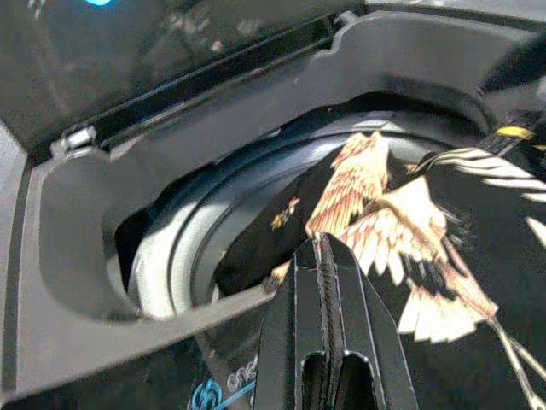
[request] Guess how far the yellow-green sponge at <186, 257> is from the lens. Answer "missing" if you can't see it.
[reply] missing
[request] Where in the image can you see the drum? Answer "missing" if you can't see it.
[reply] <161, 256>
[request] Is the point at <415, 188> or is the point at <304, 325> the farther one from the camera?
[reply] The point at <415, 188>.
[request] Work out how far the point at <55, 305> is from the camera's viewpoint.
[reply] 182 millimeters.
